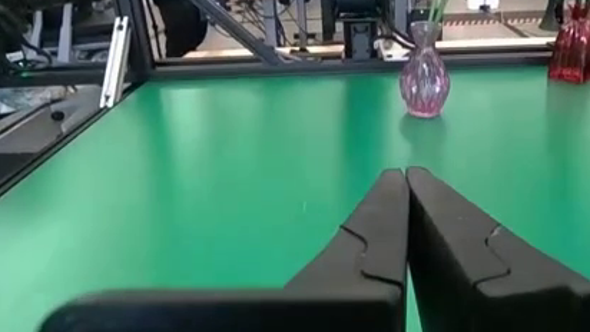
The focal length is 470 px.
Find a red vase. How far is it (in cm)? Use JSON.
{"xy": [574, 45], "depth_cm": 67.8}
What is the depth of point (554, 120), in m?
0.581
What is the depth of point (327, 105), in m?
0.658
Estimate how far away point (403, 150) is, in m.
0.522
